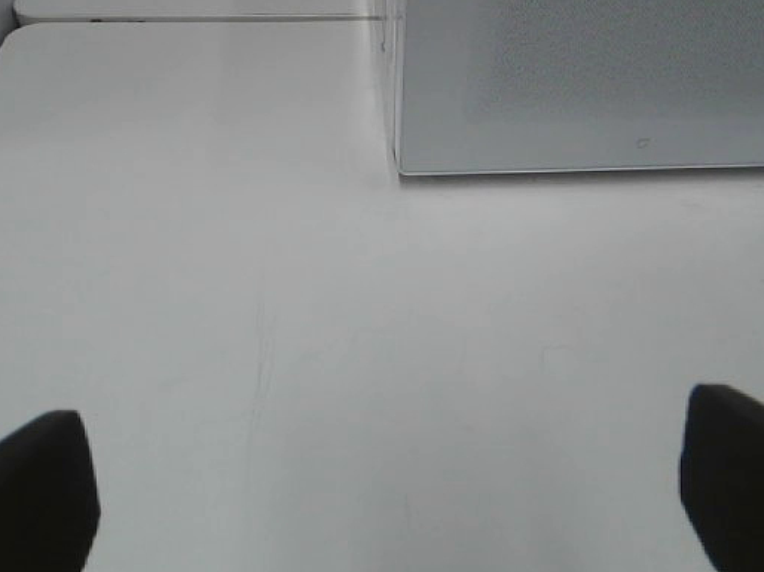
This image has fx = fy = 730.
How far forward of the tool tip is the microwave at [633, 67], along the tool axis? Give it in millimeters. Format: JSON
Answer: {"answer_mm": 393}
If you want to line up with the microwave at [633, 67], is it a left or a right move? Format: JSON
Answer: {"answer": "right"}
